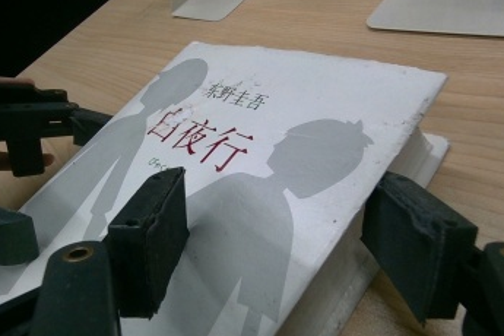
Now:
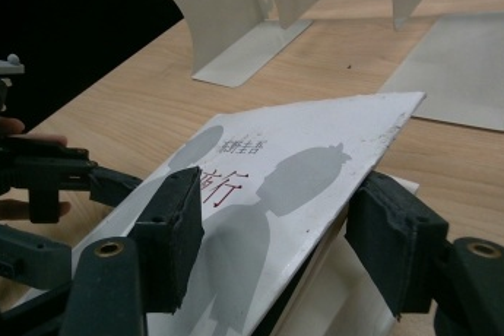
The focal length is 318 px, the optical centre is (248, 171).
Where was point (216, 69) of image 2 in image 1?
[198, 4]
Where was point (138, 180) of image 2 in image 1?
[108, 118]
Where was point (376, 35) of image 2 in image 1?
out of view
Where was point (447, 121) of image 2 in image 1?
[456, 33]
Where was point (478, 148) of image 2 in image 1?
[492, 59]
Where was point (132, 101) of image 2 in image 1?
[109, 46]
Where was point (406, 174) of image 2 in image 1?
hidden
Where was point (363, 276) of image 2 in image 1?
hidden
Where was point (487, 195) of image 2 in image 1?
[501, 109]
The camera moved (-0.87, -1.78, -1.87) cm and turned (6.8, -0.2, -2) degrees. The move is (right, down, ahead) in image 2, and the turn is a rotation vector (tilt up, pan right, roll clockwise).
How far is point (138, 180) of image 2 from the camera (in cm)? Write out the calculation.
Same point in image 1: (108, 118)
Lens distortion: small
Corrected for the turn = (108, 118) rotated by (-6.8, 0.2, 2) degrees = (112, 152)
Parallax in y = 152 - 180 = -28 px
Pixels from centre = 152 - 171 = -19 px
Depth = (focal length * move down - pixels from centre * move ahead) / parallax = (318 * (-1.78) - (-19) * (-1.87)) / (-28) = (-566.04 - 35.53) / (-28) = -601.57 / (-28) = 21.5 cm
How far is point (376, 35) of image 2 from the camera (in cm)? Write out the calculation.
Same point in image 1: out of view, so can't triangulate
Depth by eye ~ 28.5 cm
